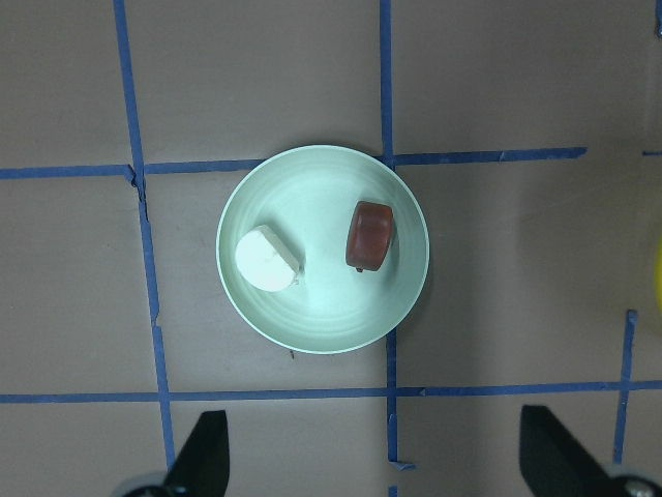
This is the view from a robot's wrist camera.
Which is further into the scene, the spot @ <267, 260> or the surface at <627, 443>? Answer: the surface at <627, 443>
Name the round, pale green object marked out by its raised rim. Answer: A plate
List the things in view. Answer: A pale green plate holding a white piece and a dark reddish-brown piece sits on a grey surface marked with blue tape, with dark gripper fingers at the bottom edge and a bit of something yellow at the right edge.
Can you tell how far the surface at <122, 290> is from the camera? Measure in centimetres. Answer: 48.7 cm
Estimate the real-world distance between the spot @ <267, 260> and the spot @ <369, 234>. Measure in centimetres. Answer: 9.6 cm
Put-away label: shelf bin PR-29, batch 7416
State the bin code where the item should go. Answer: The item should go in bin PR-29.
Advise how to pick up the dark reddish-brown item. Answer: Grip its long sides gently
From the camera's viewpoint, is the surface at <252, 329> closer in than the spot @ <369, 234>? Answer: no
